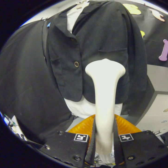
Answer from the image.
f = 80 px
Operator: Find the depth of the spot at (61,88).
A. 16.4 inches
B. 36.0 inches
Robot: A
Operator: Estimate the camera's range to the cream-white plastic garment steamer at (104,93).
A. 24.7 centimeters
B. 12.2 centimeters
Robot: B
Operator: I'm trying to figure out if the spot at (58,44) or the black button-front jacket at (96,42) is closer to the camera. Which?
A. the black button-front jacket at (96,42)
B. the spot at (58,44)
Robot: A
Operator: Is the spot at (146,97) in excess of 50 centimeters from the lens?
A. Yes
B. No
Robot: B
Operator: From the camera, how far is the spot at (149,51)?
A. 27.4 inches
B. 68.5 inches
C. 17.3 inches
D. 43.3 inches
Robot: C
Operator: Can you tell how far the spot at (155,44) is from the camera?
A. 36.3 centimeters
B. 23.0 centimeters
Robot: A
